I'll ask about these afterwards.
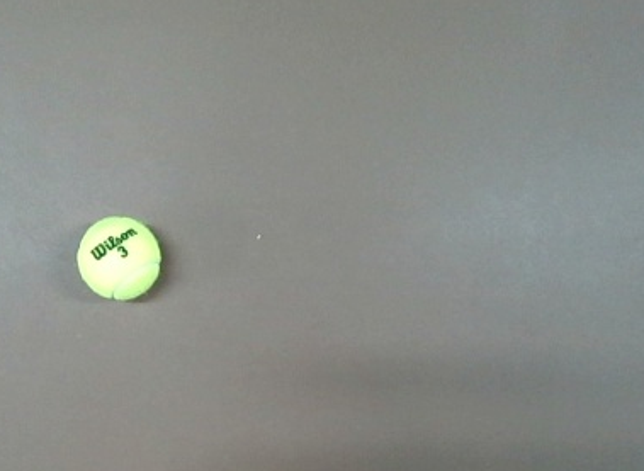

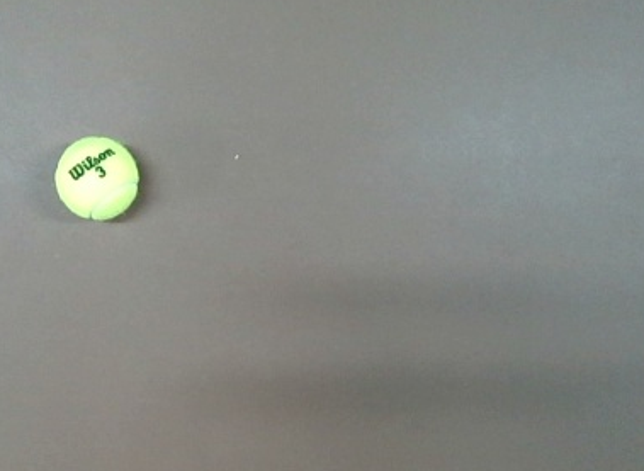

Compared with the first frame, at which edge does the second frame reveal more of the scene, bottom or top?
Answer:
bottom
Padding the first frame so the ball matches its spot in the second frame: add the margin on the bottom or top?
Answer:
bottom
